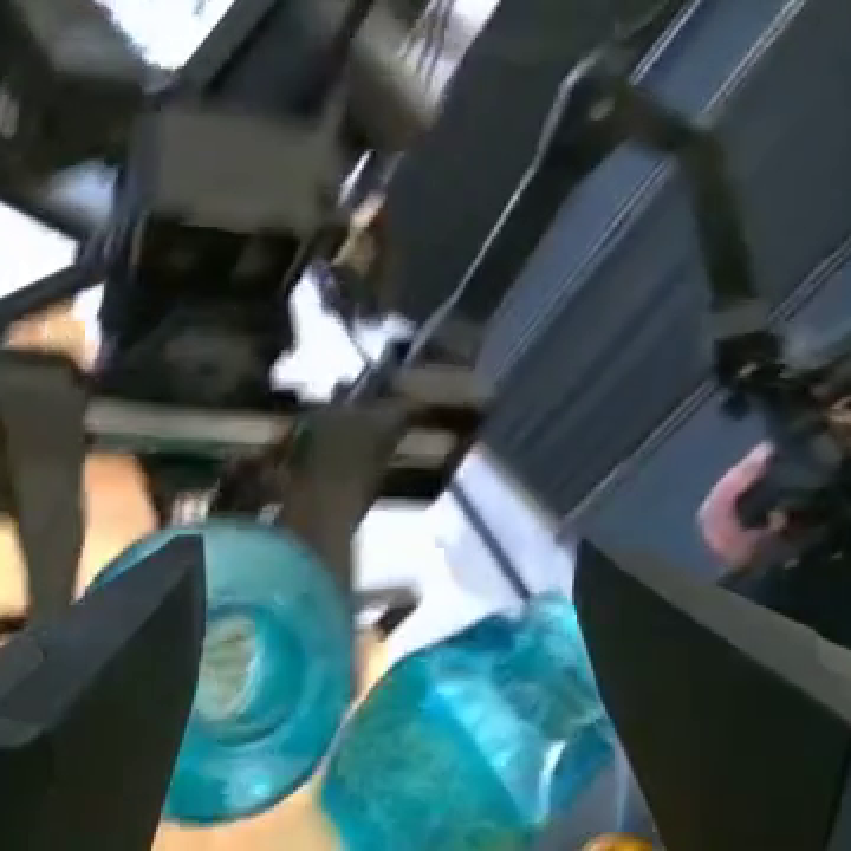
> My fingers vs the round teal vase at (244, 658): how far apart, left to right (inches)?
Approximately 1.0 in to the left.
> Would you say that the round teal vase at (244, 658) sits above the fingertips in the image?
No.
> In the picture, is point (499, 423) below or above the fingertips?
In the picture, point (499, 423) is above the fingertips.
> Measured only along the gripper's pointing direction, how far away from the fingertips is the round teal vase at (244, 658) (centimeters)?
About 3.5 cm, forward only.
